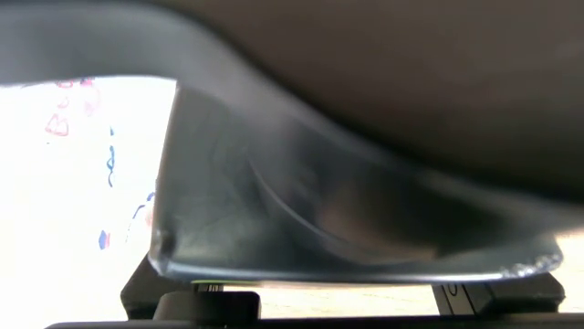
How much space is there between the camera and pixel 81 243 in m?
0.186

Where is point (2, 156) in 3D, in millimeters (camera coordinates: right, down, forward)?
(-196, -3, 199)

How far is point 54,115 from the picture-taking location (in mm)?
203

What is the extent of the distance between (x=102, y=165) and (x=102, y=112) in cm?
3.5

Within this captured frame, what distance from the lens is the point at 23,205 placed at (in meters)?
0.194

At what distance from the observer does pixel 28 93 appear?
0.204 metres

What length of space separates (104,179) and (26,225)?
0.195 ft

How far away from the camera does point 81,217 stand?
0.189 m

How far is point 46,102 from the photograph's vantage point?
203 mm

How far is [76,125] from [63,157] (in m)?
0.023

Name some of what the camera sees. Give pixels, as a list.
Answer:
- dark glossy packet (318,201)

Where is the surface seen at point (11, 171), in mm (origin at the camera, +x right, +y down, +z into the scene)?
(-189, 7, 198)

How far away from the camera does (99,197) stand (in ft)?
0.622

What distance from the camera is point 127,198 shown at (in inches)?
7.49
